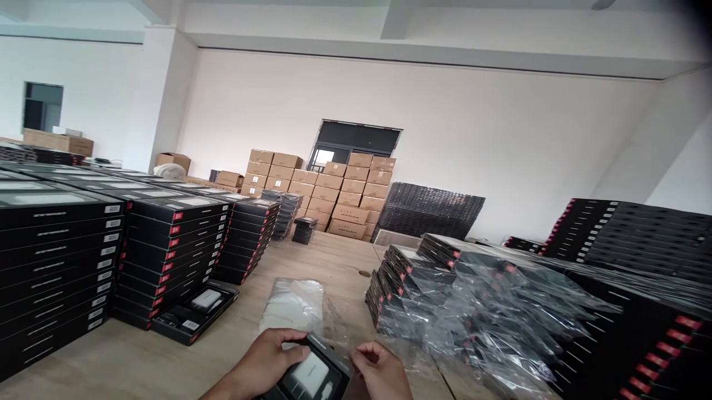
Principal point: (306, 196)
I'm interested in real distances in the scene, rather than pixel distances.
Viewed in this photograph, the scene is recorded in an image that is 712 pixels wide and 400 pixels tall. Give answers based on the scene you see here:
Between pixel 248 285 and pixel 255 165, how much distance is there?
2353mm

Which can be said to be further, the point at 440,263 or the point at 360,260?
the point at 360,260

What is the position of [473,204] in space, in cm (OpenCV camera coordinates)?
(228.9, 13.9, 243.0)

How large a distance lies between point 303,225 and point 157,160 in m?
3.406

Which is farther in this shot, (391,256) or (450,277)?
(391,256)

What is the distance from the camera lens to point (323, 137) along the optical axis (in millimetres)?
2782

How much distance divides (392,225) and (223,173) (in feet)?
9.747

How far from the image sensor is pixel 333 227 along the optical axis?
2134mm

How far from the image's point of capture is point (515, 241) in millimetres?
1051

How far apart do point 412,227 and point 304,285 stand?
2330 millimetres

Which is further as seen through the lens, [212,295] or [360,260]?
[360,260]

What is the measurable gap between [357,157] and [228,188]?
85.23 inches

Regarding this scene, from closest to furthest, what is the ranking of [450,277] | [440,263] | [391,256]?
1. [450,277]
2. [440,263]
3. [391,256]

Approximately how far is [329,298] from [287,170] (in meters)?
2.220

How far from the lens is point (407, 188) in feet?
8.205

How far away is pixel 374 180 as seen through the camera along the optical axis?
235.1 centimetres

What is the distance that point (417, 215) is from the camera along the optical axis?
2.430m

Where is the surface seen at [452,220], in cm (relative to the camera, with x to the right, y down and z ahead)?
(195.9, 42.5, 238.1)

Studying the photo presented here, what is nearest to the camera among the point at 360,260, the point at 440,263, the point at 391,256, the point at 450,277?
the point at 450,277

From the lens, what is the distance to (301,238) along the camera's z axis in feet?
3.237

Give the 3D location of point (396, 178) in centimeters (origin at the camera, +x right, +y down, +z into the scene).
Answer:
(148.1, -41.1, 292.4)

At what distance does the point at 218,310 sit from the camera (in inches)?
16.46

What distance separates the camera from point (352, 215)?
6.908 ft
